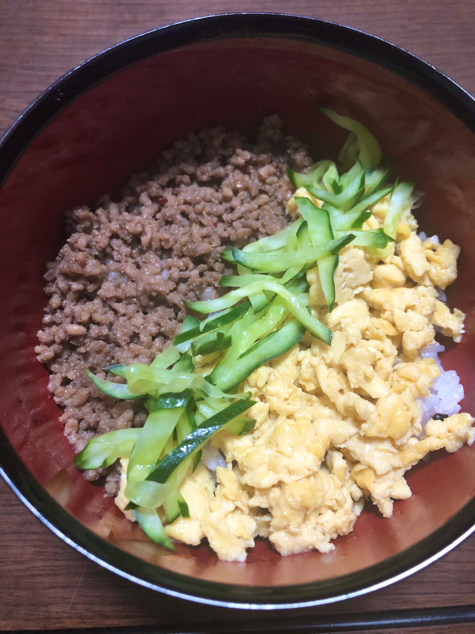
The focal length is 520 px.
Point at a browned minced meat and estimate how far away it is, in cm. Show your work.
Location: (154, 265)
Edges: (55, 399), (275, 115)
Span in pixels = √((275 - 55)² + (399 - 115)²) = 359 px
Real span ≈ 10.9 cm
Depth = focal length · real span / span in pixels = 520 · 10.9 / 359 = 15.8 cm
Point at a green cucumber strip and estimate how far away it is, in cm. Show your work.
Location: (289, 302)
Edges: (194, 307), (330, 330)
Span in pixels = √((330 - 194)² + (330 - 307)²) = 138 px
Real span ≈ 3.9 cm
Depth = focal length · real span / span in pixels = 520 · 3.9 / 138 = 14.7 cm
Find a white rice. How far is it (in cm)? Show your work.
Location: (440, 388)
Edges: (439, 343), (442, 413)
Span in pixels = √((442 - 439)² + (413 - 343)²) = 70 px
Real span ≈ 2.1 cm
Depth = focal length · real span / span in pixels = 520 · 2.1 / 70 = 15.6 cm
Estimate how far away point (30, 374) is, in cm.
15.1
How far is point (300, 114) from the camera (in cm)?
16.5
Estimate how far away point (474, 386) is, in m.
0.16
